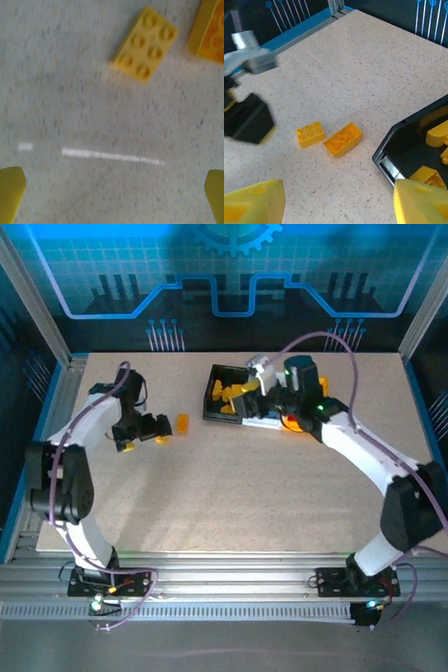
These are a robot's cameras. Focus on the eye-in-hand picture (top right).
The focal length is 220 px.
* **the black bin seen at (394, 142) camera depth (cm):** 31.9
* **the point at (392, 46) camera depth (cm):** 53.4
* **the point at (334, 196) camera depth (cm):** 34.3
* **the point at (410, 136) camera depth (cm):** 32.7
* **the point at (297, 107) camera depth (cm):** 47.7
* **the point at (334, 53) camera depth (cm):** 56.6
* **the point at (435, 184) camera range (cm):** 30.5
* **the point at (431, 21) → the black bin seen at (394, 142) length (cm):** 33.1
